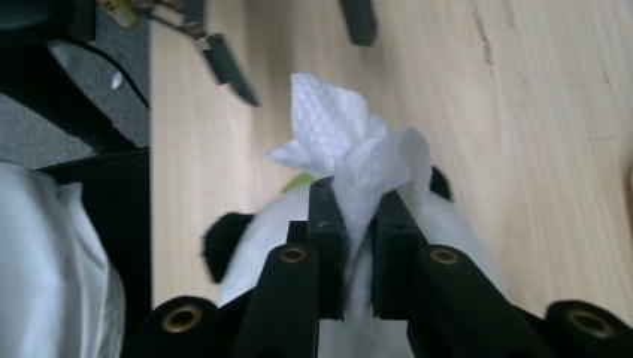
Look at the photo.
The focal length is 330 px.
Query: Relative to the white wet wipe at pixel [351, 146], how far back does the spot at pixel [614, 167] sit? Measure in centimetres.
Result: 11.7 cm
Query: Relative to the spot at pixel [299, 90], how far back does the spot at pixel [332, 36] sit? Measure in centimetres.
Result: 13.8 cm
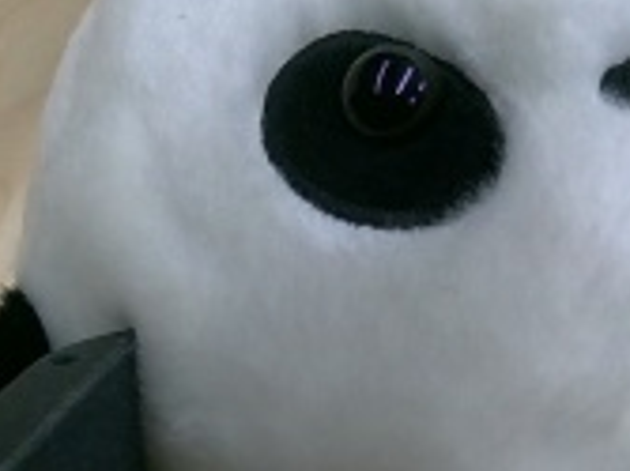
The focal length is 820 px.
Query: Relative to the white fur at pixel [511, 243], how far back does the spot at pixel [13, 65] sit? Measure in centimetres.
Result: 13.4 cm
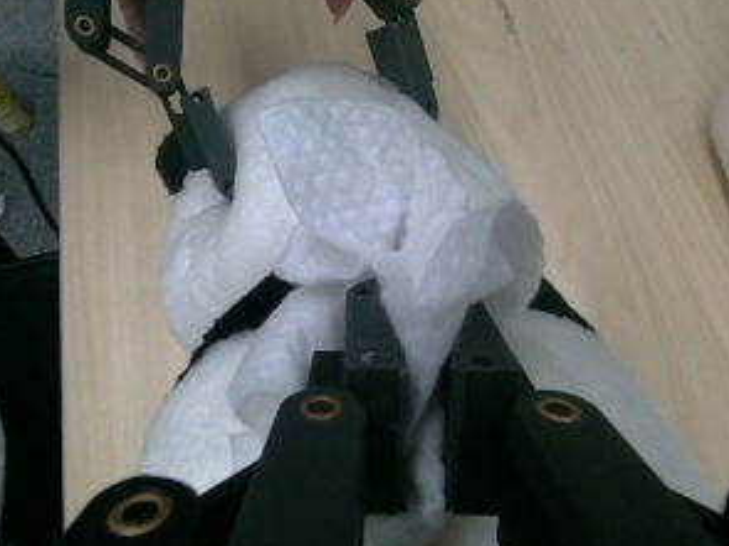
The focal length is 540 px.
Query: Relative to the spot at pixel [134, 480], how far back does the wet wipe at pixel [374, 196] sit? Measure in centimetres.
Result: 6.1 cm
